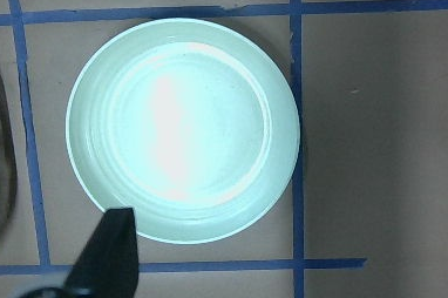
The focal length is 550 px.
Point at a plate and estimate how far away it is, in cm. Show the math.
Location: (184, 126)
Endpoints: (84, 66), (282, 192)
Size in the image = √((282 − 84)² + (192 − 66)²) = 235 px
True size ≈ 20.0 cm
Distance = focal length × true size / size in the image = 550 × 20.0 / 235 = 46.8 cm
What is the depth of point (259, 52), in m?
0.451
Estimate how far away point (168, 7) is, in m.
0.467
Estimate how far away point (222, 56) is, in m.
0.464
